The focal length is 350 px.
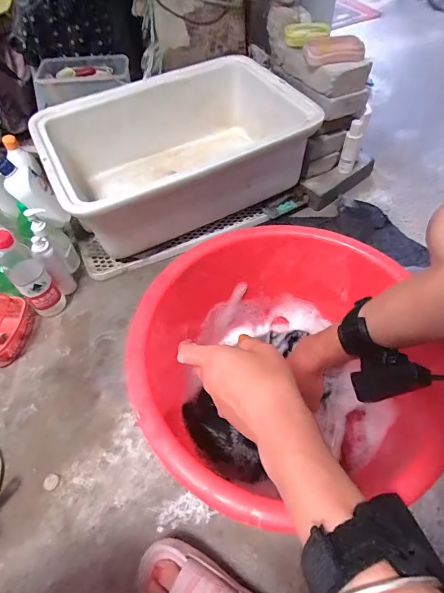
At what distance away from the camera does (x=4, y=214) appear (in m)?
0.854

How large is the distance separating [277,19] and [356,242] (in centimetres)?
74.7

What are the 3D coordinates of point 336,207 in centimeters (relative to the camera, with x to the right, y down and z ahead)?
(30.1, -23.4, 92.4)

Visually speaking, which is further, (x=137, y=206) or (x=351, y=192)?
(x=351, y=192)

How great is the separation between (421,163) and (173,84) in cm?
73.7

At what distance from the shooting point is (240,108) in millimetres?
960

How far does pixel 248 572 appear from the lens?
0.500 m

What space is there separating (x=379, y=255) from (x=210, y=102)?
73.1cm

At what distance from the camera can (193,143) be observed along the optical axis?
99.6cm

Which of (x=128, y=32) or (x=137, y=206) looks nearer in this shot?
(x=137, y=206)

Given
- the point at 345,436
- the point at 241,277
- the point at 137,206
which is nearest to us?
the point at 345,436

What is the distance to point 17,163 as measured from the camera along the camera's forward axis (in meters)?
0.785

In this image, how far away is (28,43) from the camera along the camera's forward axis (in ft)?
3.120

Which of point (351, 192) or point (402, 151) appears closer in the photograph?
point (351, 192)

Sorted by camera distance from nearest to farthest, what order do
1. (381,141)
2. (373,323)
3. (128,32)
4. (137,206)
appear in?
(373,323) < (137,206) < (128,32) < (381,141)

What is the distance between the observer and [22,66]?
1.077 m

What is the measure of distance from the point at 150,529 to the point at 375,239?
0.772 m

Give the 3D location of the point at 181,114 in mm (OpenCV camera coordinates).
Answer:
(-109, -494, 955)

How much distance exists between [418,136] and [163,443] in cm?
119.1

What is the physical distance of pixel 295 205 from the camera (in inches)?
36.04

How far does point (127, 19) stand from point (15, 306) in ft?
2.712

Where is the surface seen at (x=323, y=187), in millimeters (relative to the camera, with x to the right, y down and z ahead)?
(265, -286, 923)

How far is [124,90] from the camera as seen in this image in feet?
2.888
